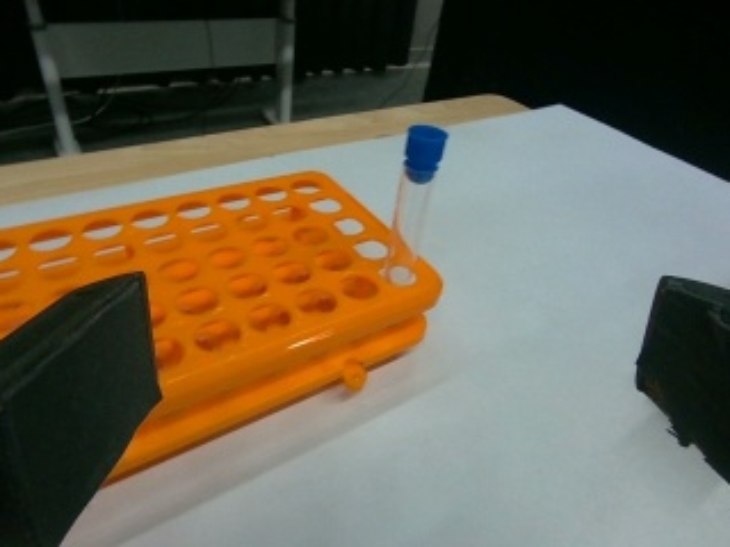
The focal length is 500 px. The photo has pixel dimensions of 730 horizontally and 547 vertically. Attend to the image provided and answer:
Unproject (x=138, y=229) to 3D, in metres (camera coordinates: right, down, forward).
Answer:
(-0.111, -0.022, 0.237)

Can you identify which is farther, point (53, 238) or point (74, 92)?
point (74, 92)

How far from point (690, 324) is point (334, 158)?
0.37m

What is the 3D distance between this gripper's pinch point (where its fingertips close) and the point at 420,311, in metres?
0.12

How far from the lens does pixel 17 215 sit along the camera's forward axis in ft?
1.00

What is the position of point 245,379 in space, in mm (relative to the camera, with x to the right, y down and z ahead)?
(-47, 42, 193)

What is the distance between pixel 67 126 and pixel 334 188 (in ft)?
5.01

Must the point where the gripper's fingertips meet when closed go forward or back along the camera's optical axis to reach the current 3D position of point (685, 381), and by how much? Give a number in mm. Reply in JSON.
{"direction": "back", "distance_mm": 36}

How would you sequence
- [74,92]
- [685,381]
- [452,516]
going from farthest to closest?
[74,92], [452,516], [685,381]

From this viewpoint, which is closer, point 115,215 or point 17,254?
point 17,254

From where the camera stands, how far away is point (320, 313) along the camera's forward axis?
0.697 ft

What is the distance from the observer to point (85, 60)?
4.728ft

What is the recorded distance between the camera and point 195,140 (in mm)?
462

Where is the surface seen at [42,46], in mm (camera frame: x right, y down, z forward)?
(-889, -625, 1325)

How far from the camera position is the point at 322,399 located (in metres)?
0.23

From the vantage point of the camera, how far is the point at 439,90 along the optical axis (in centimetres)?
153.6

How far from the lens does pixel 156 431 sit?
0.18m

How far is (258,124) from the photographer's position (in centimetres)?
192.6

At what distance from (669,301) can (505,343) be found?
20.6 cm

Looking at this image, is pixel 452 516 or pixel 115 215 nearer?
pixel 452 516

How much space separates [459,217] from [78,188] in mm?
294

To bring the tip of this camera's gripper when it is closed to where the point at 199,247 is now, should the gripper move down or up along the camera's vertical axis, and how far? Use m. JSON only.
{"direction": "up", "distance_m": 0.020}

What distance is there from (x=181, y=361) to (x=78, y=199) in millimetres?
211

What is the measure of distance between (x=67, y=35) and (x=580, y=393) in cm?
165.0

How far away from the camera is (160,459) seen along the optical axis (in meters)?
0.20

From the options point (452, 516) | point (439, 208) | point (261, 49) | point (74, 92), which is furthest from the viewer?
point (74, 92)

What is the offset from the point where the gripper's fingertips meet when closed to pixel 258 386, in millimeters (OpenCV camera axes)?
(-50, 40, 92)
